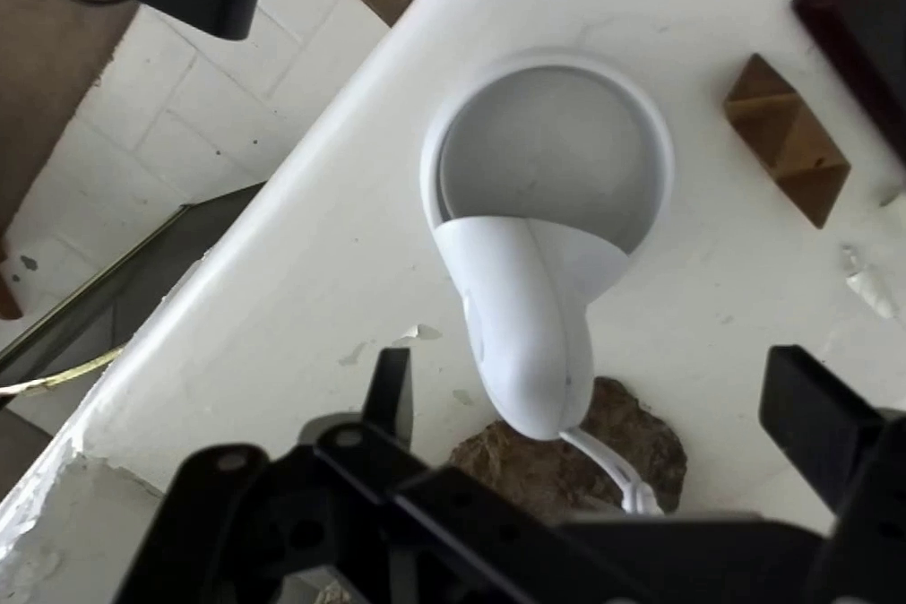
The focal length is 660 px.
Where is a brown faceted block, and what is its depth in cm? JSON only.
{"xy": [785, 142], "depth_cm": 23.1}
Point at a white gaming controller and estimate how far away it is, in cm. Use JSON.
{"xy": [528, 327], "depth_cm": 17.2}
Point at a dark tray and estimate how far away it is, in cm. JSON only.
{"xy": [875, 103], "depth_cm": 23.4}
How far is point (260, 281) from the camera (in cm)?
28.6
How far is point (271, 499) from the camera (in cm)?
10.7
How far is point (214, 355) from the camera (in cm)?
30.6
